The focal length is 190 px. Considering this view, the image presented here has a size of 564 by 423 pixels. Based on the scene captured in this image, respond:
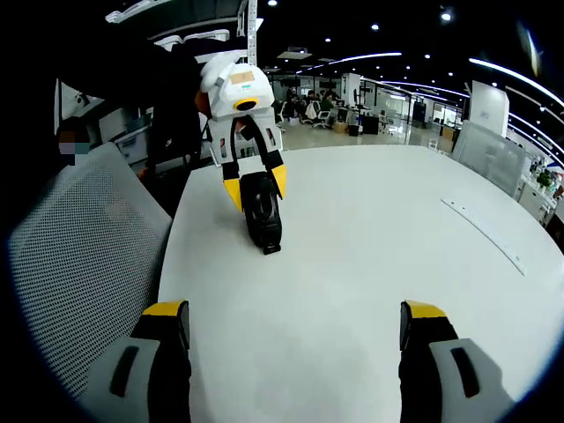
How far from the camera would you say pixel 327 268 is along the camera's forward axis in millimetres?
219

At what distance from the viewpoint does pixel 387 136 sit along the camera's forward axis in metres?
3.97

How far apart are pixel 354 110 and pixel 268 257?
4.93 meters

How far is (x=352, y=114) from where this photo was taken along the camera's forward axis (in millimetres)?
4031

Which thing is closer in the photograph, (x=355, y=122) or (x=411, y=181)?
(x=411, y=181)

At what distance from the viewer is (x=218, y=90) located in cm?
15.8

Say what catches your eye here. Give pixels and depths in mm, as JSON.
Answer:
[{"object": "tape measure", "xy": [263, 214], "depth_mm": 233}]

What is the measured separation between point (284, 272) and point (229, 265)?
2.82 inches

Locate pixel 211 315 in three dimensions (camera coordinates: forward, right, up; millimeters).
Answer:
(167, -84, -106)

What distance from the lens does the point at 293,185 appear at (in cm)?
40.3

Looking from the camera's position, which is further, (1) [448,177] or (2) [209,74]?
(1) [448,177]

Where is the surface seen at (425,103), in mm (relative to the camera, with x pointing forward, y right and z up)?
(3834, 4197, 3498)

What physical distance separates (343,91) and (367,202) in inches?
239.62

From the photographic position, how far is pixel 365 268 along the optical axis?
21.3 cm

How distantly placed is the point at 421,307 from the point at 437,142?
5.27m

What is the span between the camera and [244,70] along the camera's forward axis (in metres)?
0.15

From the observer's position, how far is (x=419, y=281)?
0.18 metres

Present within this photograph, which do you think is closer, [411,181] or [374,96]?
[411,181]
